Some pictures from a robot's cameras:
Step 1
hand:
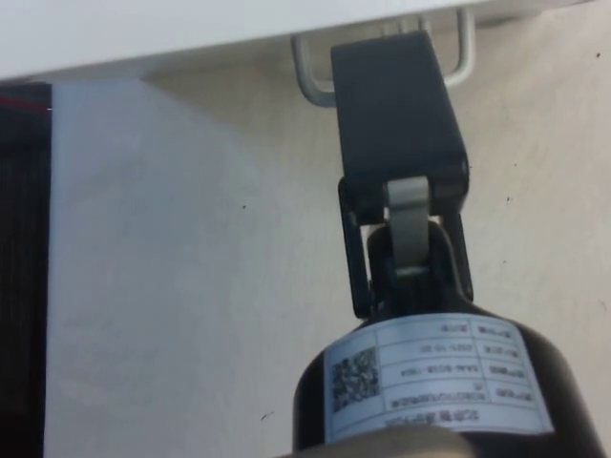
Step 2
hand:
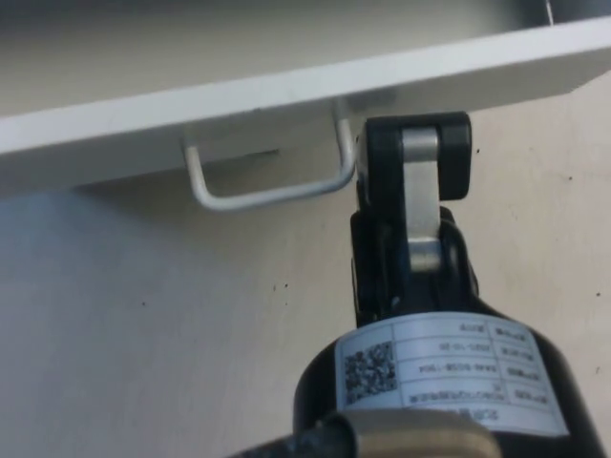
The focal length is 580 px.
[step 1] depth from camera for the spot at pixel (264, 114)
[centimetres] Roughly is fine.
about 51 cm

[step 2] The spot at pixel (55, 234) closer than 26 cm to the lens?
no

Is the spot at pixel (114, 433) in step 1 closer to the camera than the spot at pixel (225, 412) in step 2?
no

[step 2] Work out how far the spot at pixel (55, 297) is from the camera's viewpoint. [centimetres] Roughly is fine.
about 51 cm

